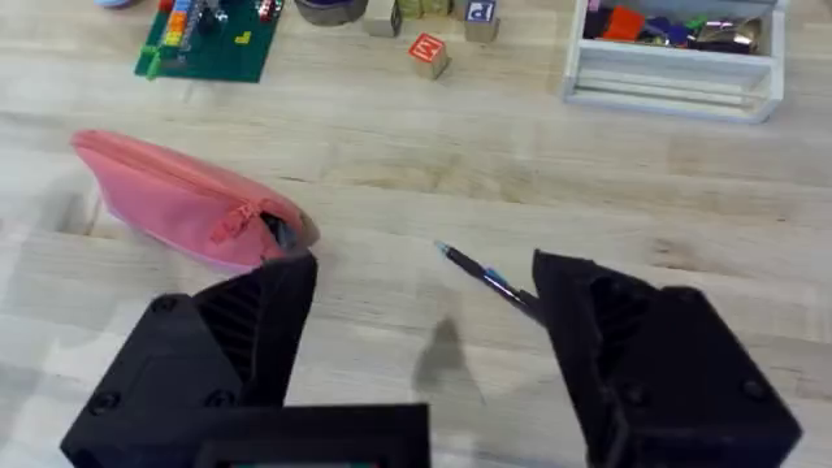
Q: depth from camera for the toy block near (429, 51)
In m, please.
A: Depth: 0.48 meters.
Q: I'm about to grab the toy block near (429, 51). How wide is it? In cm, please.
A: Probably around 4 centimeters.
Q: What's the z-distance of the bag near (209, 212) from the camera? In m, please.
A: It's 0.41 meters away.
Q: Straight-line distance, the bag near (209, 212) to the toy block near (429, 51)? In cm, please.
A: They're about 26 centimeters apart.
